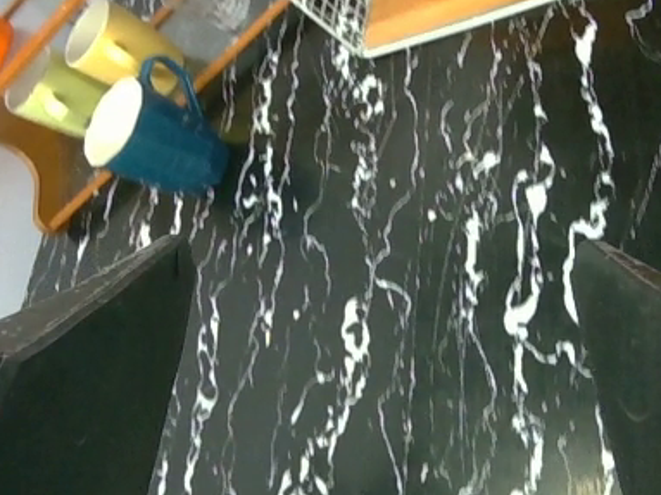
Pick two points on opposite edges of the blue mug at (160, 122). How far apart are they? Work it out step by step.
Real size ≈ 11.6 cm
Opposite edges: (98, 101), (222, 143)
Apparent size = √((222 - 98)² + (143 - 101)²) = 131 px
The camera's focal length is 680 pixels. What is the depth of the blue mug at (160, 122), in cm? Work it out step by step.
Depth = focal length · real size / apparent size = 680 · 11.6 / 131 = 60.2 cm
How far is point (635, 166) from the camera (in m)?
0.39
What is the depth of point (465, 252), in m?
0.45
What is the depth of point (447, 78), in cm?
51.5
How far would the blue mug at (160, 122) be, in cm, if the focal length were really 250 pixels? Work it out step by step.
Depth = focal length · real size / apparent size = 250 · 11.6 / 131 = 22.1 cm
